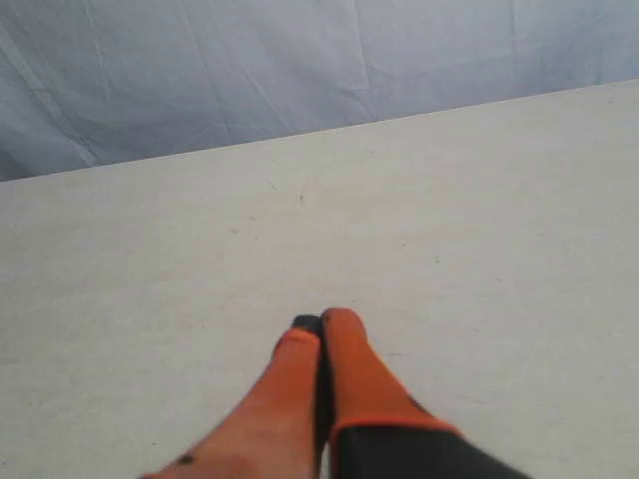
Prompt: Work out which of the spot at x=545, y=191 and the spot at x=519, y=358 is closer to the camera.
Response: the spot at x=519, y=358

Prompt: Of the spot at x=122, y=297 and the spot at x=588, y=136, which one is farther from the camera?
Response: the spot at x=588, y=136

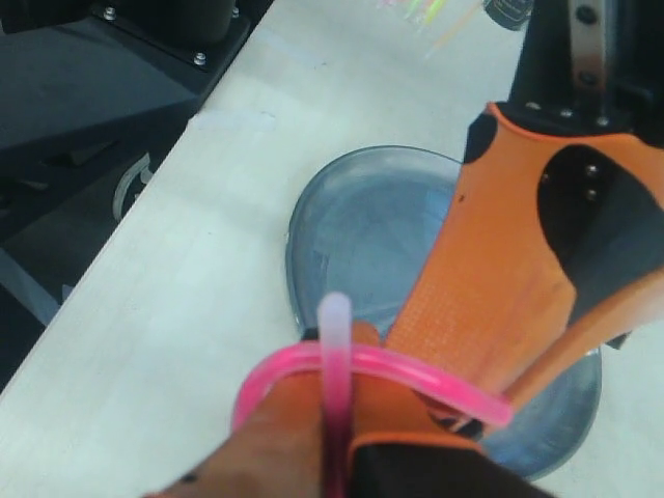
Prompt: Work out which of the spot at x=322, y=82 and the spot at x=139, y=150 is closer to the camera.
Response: the spot at x=139, y=150

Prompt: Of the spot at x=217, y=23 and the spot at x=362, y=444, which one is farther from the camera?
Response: the spot at x=217, y=23

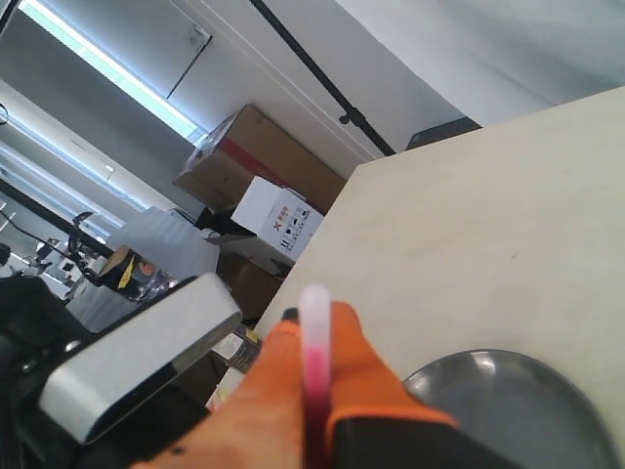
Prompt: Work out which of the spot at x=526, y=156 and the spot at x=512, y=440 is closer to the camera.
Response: the spot at x=512, y=440

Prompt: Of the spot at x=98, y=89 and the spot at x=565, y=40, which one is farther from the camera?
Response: the spot at x=98, y=89

